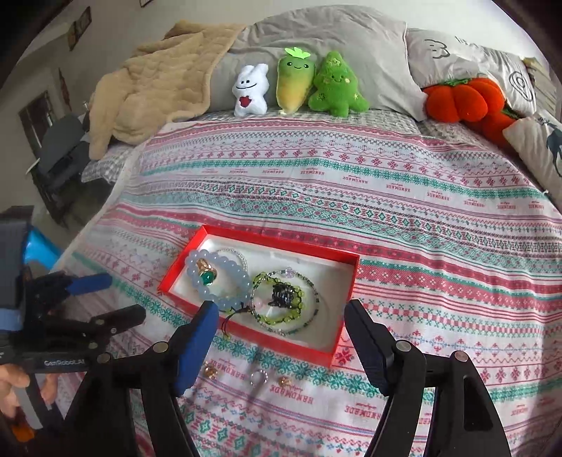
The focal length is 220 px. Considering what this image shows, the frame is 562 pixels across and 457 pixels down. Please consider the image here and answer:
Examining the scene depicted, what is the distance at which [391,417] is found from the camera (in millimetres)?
41

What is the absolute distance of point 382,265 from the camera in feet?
0.74

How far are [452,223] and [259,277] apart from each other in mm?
284

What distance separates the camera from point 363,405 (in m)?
0.14

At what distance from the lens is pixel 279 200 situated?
297 mm

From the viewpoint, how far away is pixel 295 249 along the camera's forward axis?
0.21 m

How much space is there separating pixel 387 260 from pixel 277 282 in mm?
128

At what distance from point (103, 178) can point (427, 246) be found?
3.864 ft

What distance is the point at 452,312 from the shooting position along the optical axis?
173mm

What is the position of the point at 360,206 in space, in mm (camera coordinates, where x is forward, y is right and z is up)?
(290, 112, 59)

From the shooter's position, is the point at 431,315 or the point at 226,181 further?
the point at 226,181

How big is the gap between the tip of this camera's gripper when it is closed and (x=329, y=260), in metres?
0.09

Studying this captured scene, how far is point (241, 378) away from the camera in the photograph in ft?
0.59

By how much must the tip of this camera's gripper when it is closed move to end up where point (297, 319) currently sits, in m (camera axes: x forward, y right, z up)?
(0.048, 0.012, -0.025)

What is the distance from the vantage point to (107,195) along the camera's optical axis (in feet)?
2.16

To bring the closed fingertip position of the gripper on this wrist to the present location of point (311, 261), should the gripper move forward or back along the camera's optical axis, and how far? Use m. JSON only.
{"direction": "forward", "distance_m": 0.073}

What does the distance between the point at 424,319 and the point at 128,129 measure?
1145mm

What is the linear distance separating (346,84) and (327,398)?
25.11 inches

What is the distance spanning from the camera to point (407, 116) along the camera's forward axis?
528mm

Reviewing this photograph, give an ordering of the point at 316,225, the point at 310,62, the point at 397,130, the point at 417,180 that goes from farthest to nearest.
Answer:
the point at 310,62, the point at 397,130, the point at 417,180, the point at 316,225

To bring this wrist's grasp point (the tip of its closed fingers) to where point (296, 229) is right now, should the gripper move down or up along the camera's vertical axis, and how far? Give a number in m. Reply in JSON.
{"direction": "up", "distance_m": 0.059}

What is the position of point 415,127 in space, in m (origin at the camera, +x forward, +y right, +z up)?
(0.492, 0.408, 0.366)

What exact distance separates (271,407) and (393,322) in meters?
0.14

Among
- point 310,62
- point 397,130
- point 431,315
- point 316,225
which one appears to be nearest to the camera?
point 431,315

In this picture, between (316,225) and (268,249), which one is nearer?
(268,249)

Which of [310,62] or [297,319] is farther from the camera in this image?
[310,62]

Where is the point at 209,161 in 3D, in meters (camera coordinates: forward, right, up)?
(0.421, -0.156, 0.184)
